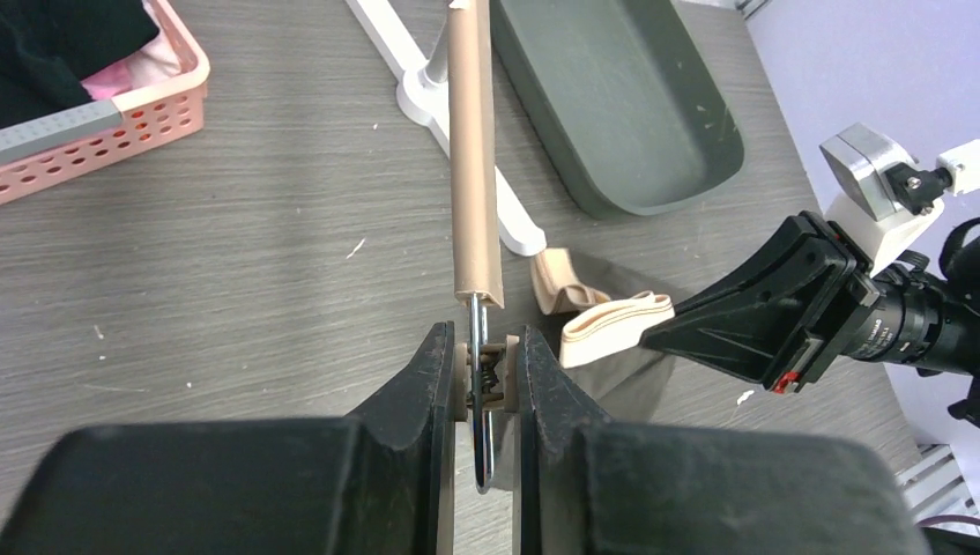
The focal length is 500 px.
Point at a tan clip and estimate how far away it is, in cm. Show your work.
Location: (470, 87)
Edges: (450, 155), (493, 153)
Apparent size = √((493 - 450)² + (155 - 153)²) = 43 px
True size ≈ 1.2 cm
Distance = focal length × true size / apparent size = 500 × 1.2 / 43 = 14.0 cm
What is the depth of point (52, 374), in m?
0.319
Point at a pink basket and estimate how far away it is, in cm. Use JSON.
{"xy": [161, 109], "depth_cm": 34.3}
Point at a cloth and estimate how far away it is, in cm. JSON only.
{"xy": [66, 37], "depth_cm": 30.8}
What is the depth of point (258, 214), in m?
0.401
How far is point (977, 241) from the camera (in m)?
0.279
